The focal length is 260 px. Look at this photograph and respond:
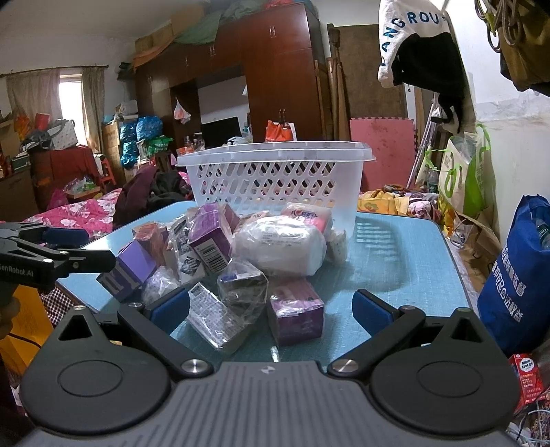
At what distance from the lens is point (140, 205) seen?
1215 mm

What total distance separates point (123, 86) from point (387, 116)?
3.844 m

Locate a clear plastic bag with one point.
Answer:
(280, 246)

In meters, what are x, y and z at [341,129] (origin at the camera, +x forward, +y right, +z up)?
(2.529, 0.732, 1.080)

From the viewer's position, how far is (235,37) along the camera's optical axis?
2.242 meters

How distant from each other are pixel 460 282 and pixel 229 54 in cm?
301.6

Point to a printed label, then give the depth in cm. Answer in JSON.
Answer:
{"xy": [214, 317], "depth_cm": 18.4}

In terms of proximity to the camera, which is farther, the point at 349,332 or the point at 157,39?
the point at 157,39

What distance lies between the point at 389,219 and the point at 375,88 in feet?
8.725

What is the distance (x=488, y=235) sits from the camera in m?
0.538

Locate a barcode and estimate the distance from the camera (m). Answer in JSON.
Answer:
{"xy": [213, 258], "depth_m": 0.231}

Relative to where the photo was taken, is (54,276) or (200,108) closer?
(54,276)

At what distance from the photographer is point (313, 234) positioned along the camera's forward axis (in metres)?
0.203

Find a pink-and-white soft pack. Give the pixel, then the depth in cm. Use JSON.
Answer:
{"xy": [308, 214], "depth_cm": 27.6}

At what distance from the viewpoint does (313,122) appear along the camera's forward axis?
233.6cm

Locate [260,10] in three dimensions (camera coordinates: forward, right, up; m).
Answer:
(1.998, -0.131, 2.358)

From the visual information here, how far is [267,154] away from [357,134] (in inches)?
102.59

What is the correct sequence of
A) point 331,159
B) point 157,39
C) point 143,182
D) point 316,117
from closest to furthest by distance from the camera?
1. point 331,159
2. point 143,182
3. point 316,117
4. point 157,39

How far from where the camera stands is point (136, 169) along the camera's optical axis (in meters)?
2.996

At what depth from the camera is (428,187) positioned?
1.393 metres

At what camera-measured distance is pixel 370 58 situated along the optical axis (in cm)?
223.2
